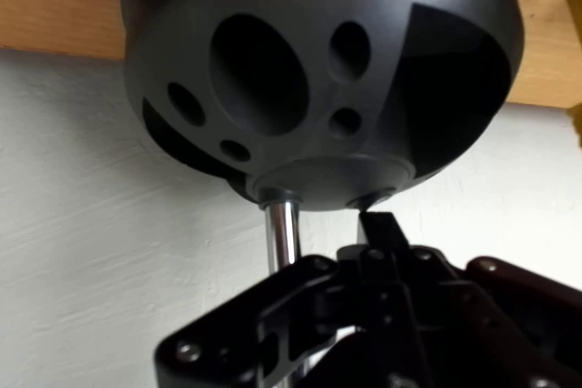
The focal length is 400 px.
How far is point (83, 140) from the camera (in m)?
0.23
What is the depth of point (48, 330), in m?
0.20
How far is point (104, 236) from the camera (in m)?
0.22
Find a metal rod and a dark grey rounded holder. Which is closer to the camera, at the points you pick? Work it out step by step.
Metal rod: at (284, 210), depth ≈ 15.7 cm
Dark grey rounded holder: at (314, 98), depth ≈ 11.8 cm
Compare the depths: 11.8 < 15.7
Closer: dark grey rounded holder
